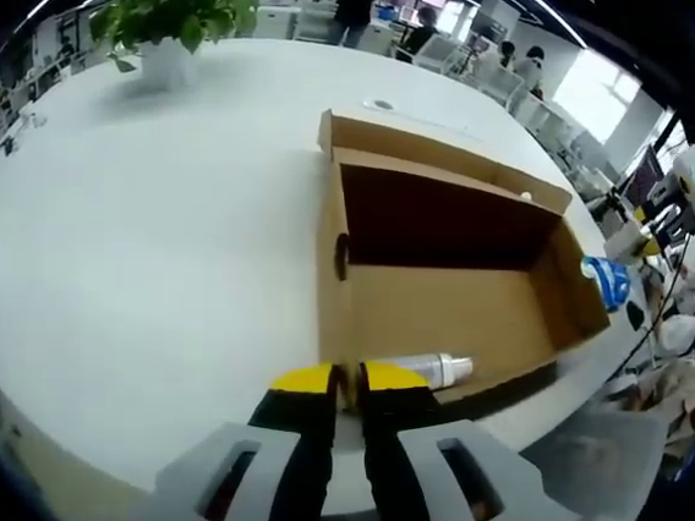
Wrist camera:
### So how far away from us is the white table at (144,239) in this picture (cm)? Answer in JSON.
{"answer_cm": 19.6}

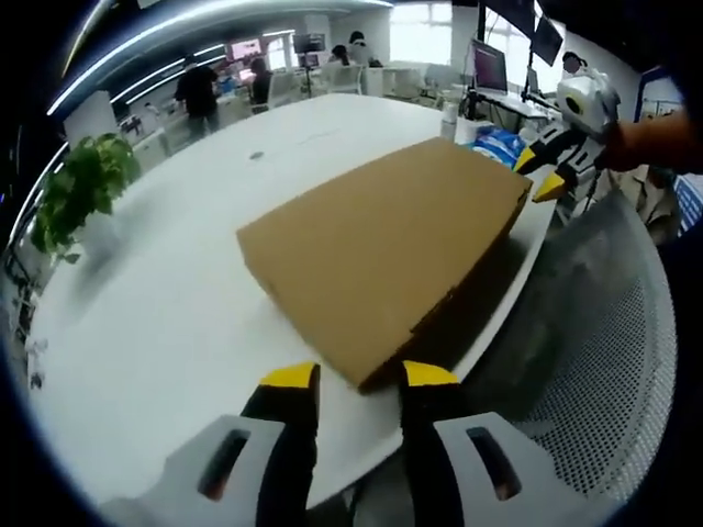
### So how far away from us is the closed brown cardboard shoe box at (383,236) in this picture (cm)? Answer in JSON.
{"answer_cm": 16.7}

